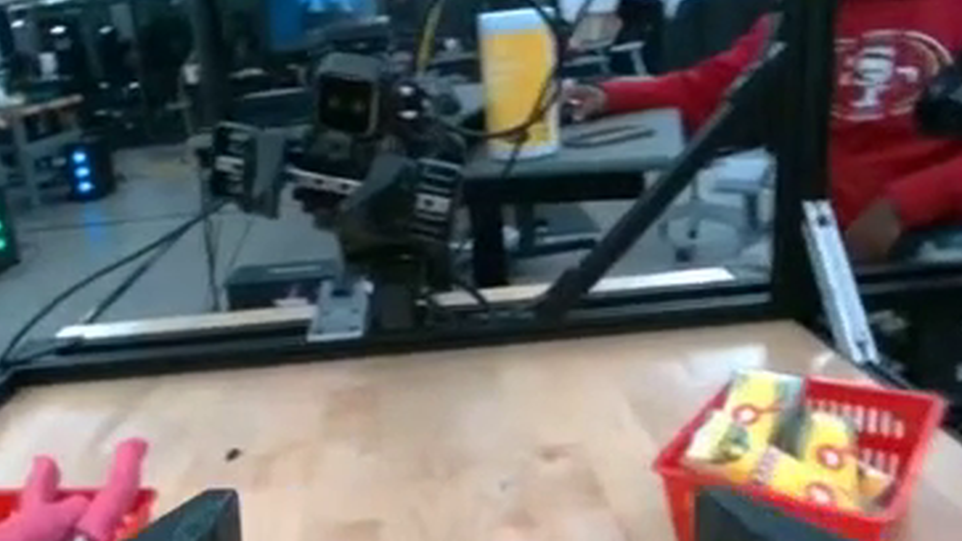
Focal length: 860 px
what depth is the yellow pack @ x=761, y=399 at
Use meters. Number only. 0.461
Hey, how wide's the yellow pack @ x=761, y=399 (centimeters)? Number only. 3.4
